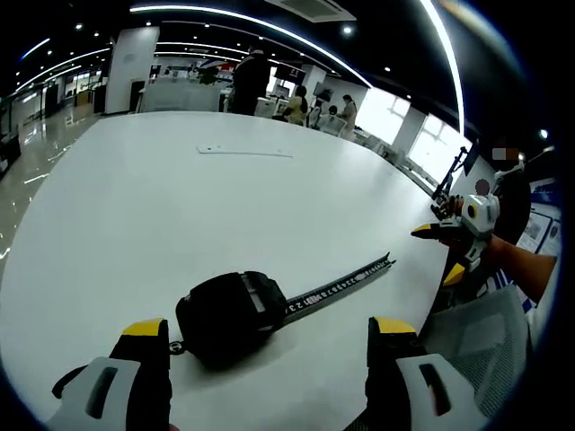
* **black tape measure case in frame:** yes
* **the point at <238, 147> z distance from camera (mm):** 513
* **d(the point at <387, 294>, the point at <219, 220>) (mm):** 294
